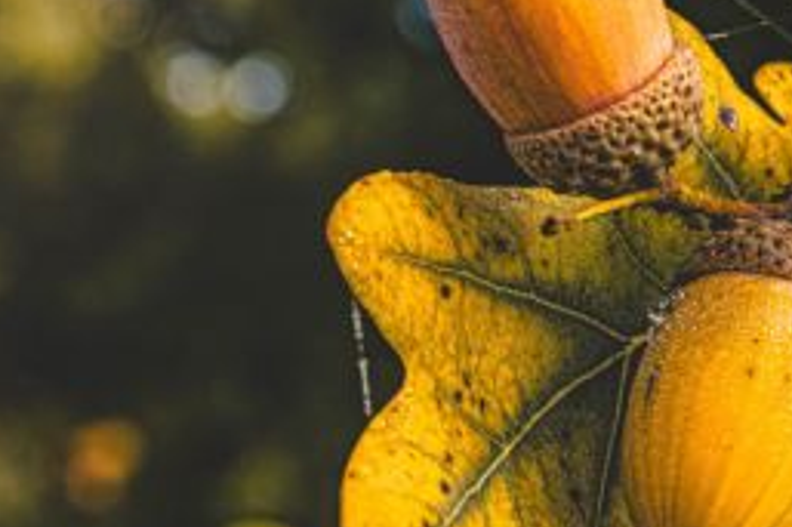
Prompt: real length of the textured acorn cap at (620, 137)? Give it in cm. Use a full sentence.
Response: The longest visible dimension of the textured acorn cap at (620, 137) is 1.4 centimetres.

Prompt: Estimate depth: the acorn at (553, 7). Give it in cm. Use a full sentence.
Response: The distance from the camera to the acorn at (553, 7) is 17.0 centimetres.

Prompt: how far away is the acorn at (553, 7) from the textured acorn cap at (620, 137)
Give it in cm. Use a full sentence.
Response: The 3D distance between the textured acorn cap at (620, 137) and the acorn at (553, 7) comes to 1.2 centimetres.

Prompt: Camera distance of the textured acorn cap at (620, 137)? Give it in cm. Use a full sentence.
Response: The z-distance from the camera to the textured acorn cap at (620, 137) is 17.6 centimetres.

